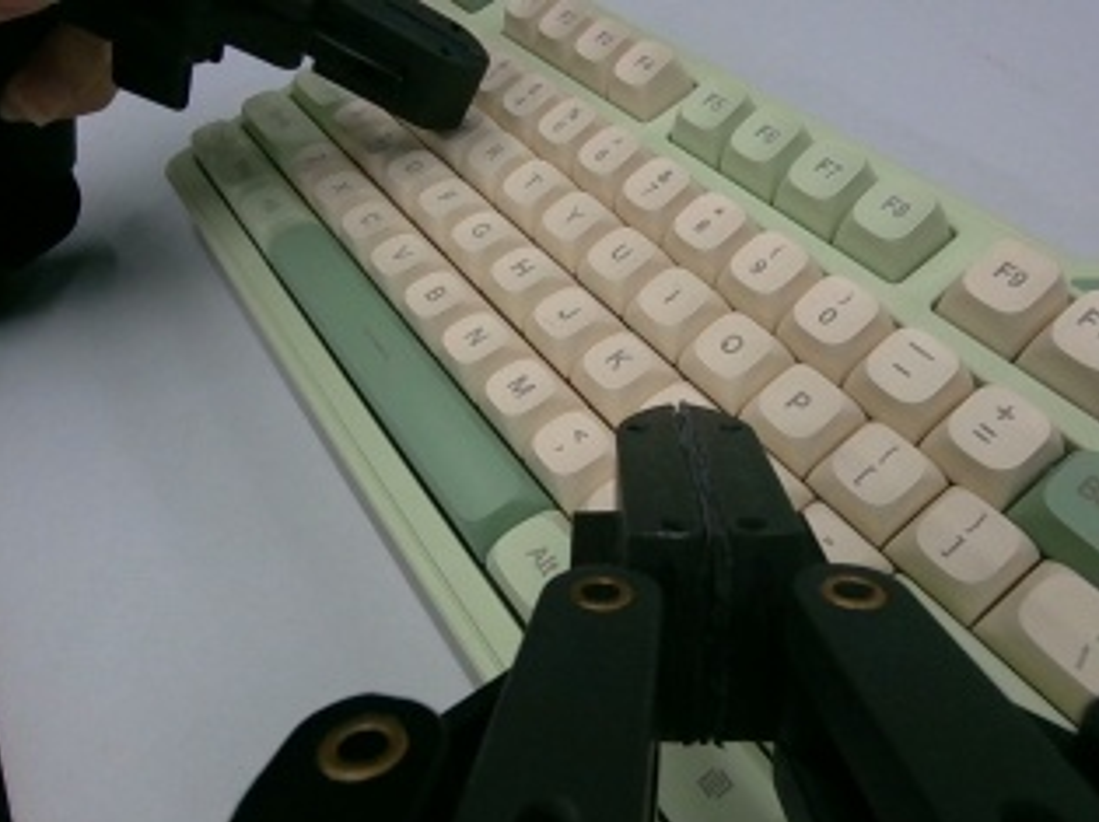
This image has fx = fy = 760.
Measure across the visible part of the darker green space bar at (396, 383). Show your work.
Actual span ≈ 1.7 cm
Endpoints: (369, 405), (429, 357)
Span in pixels = √((429 - 369)² + (405 - 357)²) = 77 px
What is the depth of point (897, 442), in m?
0.133
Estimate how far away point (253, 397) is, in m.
0.210
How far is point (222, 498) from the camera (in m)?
0.191
